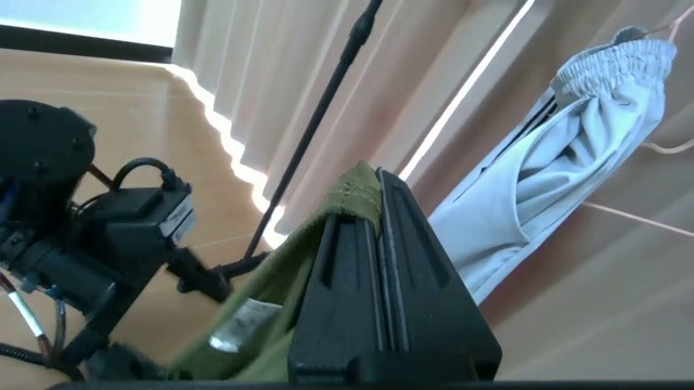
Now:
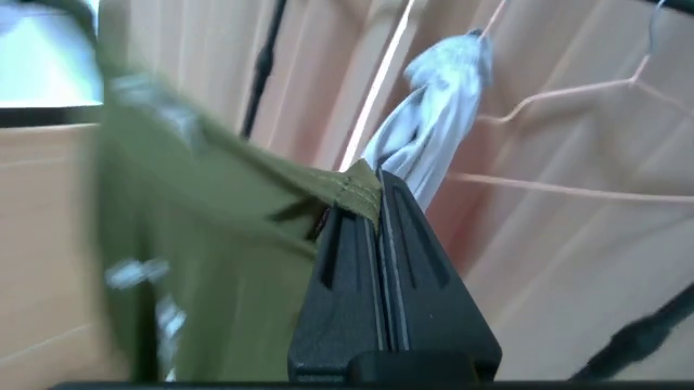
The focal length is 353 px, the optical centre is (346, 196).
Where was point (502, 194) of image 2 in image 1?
[603, 220]
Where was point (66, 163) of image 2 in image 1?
[138, 100]
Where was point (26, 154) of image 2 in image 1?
[104, 86]
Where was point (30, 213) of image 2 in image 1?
[102, 145]
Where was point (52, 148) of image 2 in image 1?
[127, 84]
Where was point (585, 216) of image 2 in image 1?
out of view
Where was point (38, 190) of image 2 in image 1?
[111, 123]
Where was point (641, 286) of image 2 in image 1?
out of view
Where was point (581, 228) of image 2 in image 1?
out of view
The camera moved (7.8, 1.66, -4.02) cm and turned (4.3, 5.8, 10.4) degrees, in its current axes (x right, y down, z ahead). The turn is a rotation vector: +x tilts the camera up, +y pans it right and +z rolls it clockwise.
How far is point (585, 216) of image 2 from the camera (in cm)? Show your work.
In image 1: out of view, so can't triangulate
Estimated depth ≈ 58.9 cm
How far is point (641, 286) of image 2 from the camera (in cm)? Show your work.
In image 1: out of view, so can't triangulate
Estimated depth ≈ 56.8 cm
